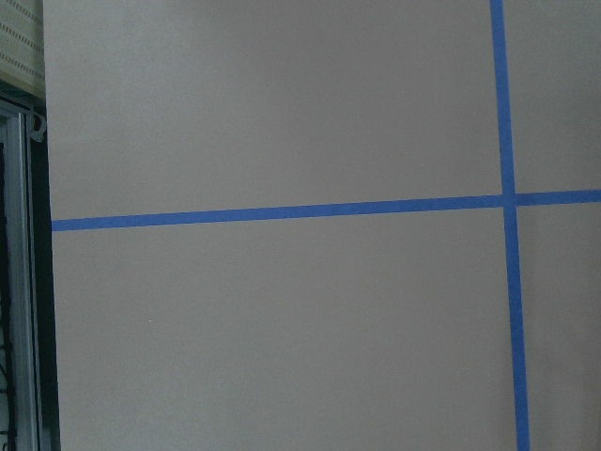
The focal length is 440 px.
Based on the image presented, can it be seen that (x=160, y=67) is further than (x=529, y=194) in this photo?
Yes

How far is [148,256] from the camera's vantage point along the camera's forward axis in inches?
15.13

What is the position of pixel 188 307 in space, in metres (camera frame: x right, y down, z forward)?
(-0.098, 0.069, 0.380)

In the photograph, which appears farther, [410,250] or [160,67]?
[160,67]

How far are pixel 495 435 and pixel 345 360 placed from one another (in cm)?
13.3

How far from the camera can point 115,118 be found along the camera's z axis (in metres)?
0.390

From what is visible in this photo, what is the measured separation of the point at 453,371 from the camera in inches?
13.96

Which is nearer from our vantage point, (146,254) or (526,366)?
(526,366)

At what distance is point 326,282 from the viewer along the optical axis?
36.7cm

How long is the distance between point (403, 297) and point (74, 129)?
1.067ft

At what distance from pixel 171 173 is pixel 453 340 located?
27.7cm

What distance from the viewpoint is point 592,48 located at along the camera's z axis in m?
0.347

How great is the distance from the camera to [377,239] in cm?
36.3

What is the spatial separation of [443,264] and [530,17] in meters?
0.212

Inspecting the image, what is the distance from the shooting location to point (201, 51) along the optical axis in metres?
0.382

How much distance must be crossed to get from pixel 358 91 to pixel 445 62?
75mm

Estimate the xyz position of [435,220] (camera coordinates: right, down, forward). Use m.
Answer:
(0.110, -0.006, 0.358)

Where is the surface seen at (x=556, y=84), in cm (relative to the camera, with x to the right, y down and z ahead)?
(20.5, -11.6, 35.0)

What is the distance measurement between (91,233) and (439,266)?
304 mm

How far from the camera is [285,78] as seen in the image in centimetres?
37.4

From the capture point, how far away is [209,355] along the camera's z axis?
37.7 centimetres
